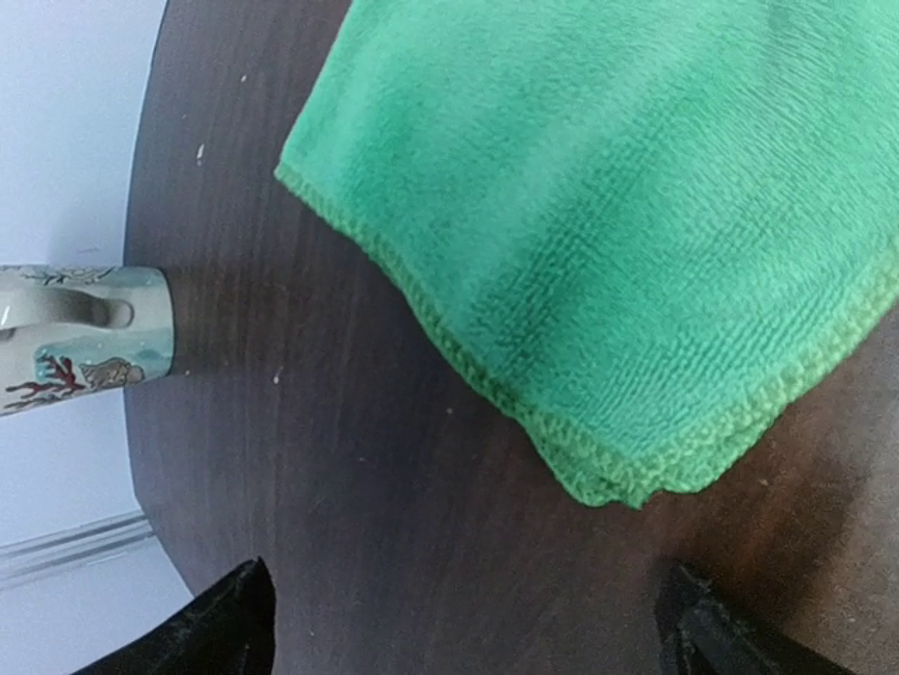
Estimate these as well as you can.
[request] Does a rightward nudge carry the mug away from the centre or toward the centre of the image?
[reply] toward the centre
[request] Would the mug be on the left or right hand side of a person looking over the camera's shoulder?
[reply] left
